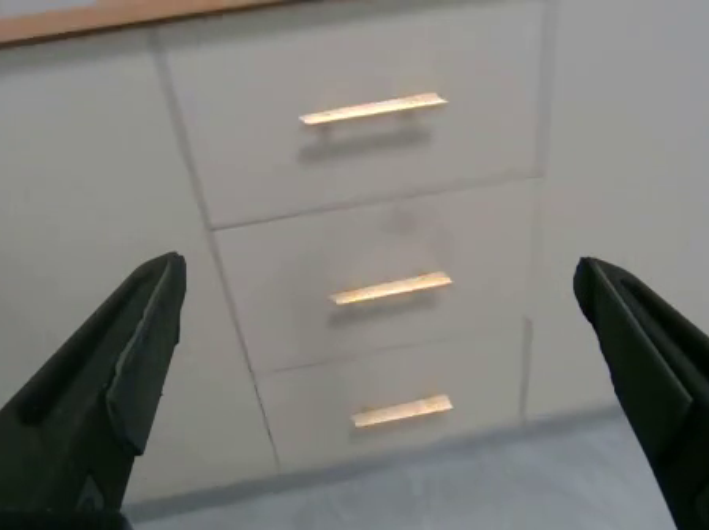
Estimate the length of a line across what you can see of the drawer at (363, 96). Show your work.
Actual size ≈ 41.2 cm
Opposite edges: (186, 127), (539, 67)
Size in the image = sqrt((539 - 186)^2 + (127 - 67)^2) = 358 px
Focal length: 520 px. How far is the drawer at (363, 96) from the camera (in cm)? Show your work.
Distance from the camera = focal length * actual size / size in the image = 520 * 41.2 / 358 = 59.8 cm
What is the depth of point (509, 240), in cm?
72.2
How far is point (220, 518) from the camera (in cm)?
86.4
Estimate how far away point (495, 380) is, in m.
0.875
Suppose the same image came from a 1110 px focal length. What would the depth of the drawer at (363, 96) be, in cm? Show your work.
Distance from the camera = focal length * actual size / size in the image = 1110 * 41.2 / 358 = 127.7 cm
